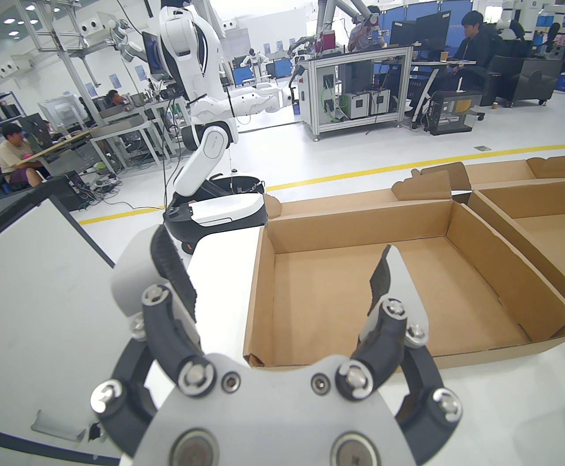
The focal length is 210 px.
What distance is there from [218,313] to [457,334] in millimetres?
317

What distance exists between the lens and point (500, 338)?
0.218 m

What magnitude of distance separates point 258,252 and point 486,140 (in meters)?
3.247

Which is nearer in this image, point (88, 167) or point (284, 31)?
point (88, 167)

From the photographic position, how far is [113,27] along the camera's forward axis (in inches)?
93.01

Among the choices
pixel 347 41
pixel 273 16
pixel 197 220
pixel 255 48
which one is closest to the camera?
pixel 197 220

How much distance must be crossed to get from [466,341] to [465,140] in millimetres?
3092

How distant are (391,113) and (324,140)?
104.0 centimetres

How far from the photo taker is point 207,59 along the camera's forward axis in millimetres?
946

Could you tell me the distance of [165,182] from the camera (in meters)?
2.702

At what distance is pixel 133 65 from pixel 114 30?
1.879 m

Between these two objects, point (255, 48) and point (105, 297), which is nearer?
point (105, 297)

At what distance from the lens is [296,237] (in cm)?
37.7

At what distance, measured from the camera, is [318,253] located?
37.8 centimetres

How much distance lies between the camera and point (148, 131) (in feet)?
10.453

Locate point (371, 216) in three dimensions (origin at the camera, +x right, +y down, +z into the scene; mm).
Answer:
(161, -32, 351)

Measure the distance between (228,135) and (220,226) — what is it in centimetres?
54.3

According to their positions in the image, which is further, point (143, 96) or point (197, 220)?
point (143, 96)

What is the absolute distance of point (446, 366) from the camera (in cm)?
20.3

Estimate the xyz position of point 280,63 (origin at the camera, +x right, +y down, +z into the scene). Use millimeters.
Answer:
(121, -3846, 4554)

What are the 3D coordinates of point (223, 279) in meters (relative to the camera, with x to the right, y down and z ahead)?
(-0.092, 0.078, 0.379)

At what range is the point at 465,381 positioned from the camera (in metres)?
0.200

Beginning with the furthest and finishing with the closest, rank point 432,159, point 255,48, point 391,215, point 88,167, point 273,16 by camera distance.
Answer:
point 255,48 > point 273,16 > point 88,167 > point 432,159 > point 391,215
